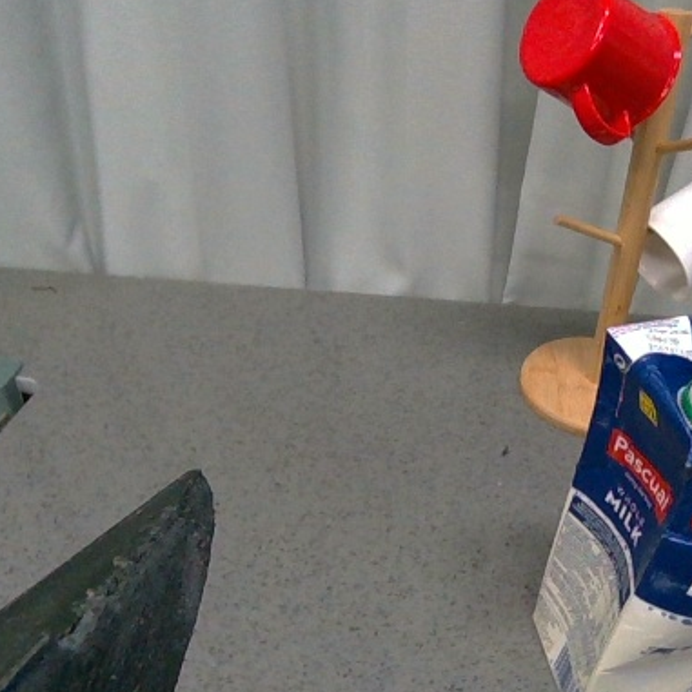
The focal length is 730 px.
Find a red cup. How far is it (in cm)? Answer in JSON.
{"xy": [598, 51], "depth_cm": 39.3}
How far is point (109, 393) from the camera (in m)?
0.565
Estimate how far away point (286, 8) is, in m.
0.587
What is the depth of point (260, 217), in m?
0.680
